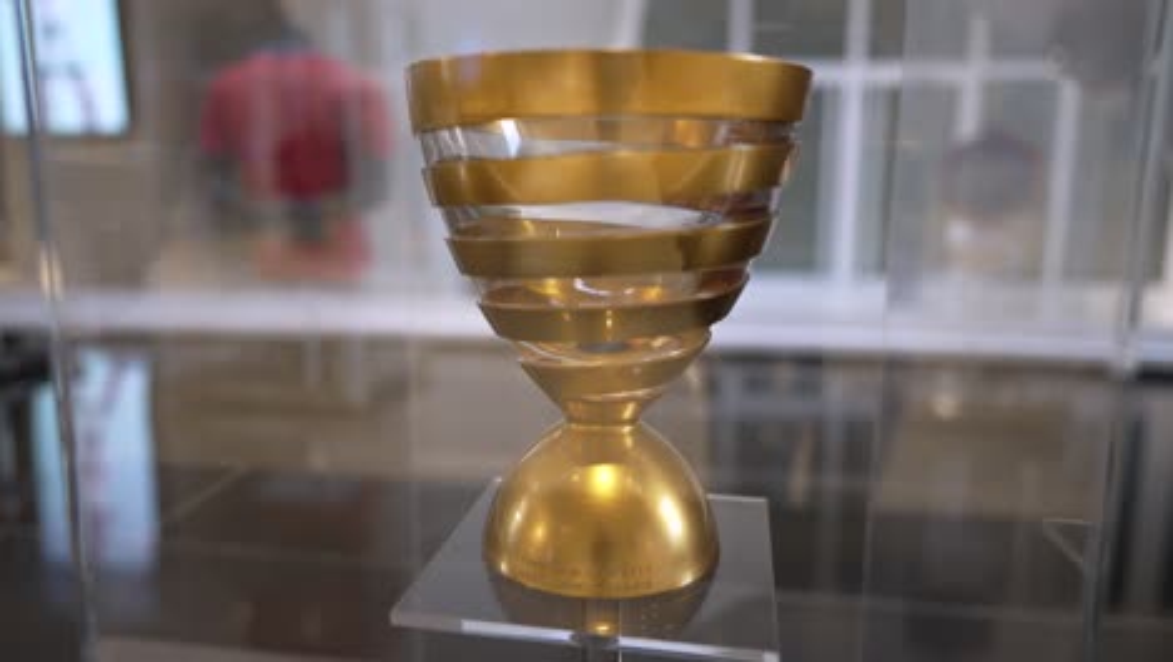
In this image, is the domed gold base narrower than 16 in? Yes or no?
Yes
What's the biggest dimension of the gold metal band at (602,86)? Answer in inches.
Maybe 12.1 in.
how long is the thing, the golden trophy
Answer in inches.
17.7 in.
